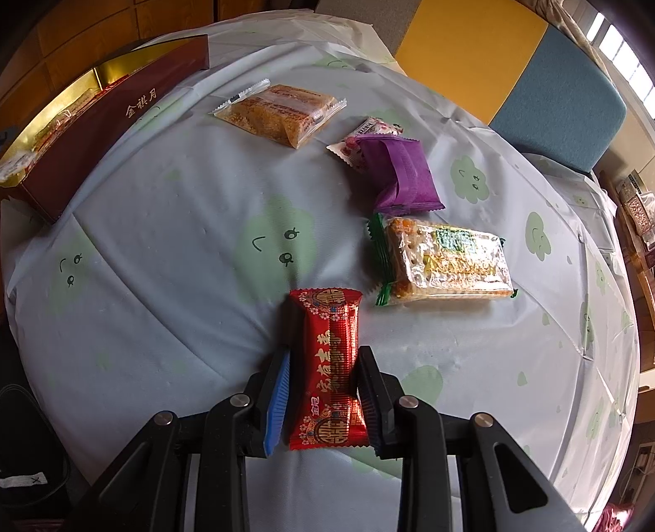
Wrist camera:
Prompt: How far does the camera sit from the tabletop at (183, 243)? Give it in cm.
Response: 13cm

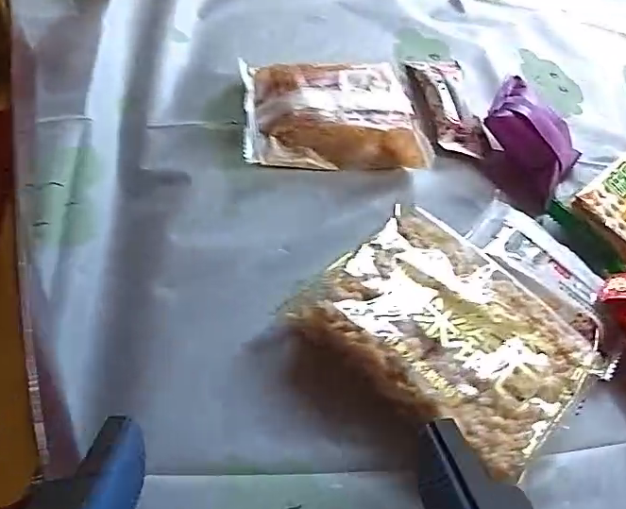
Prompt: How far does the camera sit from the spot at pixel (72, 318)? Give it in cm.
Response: 21cm

